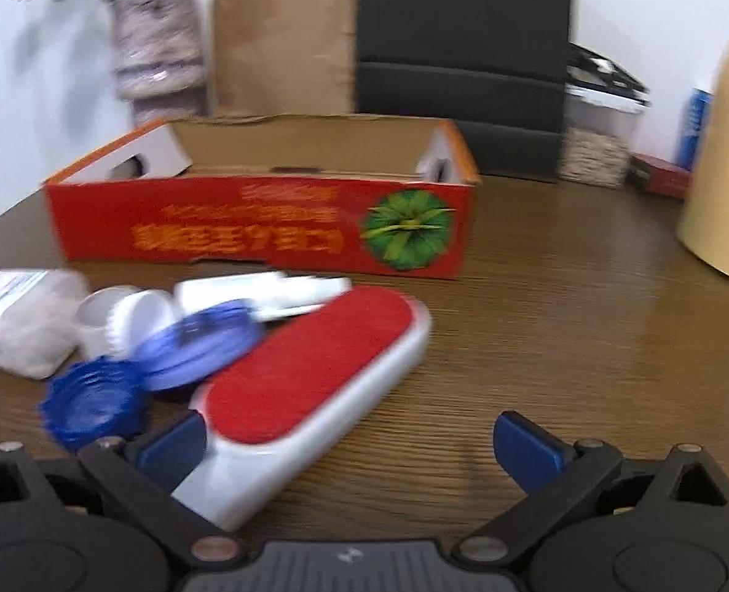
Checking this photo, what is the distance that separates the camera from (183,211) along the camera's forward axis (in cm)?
29.5

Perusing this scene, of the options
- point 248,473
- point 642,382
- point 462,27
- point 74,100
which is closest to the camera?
point 248,473

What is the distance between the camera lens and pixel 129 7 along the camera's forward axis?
1.431 feet

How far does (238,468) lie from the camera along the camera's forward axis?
0.465 ft

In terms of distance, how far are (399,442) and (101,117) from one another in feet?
2.463

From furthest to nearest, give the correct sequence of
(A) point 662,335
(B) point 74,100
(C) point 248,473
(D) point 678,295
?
(B) point 74,100, (D) point 678,295, (A) point 662,335, (C) point 248,473

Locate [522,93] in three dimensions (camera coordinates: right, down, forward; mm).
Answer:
(185, -236, 473)

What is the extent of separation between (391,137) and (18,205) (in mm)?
474

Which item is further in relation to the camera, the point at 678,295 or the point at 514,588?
the point at 678,295

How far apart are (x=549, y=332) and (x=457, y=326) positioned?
5.9 centimetres

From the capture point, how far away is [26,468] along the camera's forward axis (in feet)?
0.211

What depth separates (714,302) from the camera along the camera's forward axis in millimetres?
305

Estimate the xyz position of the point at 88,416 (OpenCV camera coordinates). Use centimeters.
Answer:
(-12.9, 5.6, 18.1)

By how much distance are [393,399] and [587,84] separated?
46.4cm

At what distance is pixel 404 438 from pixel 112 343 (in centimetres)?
14.5

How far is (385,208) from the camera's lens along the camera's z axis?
0.285 meters

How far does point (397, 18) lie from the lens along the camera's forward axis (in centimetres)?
45.0

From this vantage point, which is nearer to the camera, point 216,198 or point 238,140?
point 216,198

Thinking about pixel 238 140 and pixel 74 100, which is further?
pixel 74 100

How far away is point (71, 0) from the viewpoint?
53.1cm

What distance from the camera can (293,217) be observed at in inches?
11.53

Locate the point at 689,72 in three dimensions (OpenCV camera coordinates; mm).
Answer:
(503, -346, 508)

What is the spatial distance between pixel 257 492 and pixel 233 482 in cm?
1.0
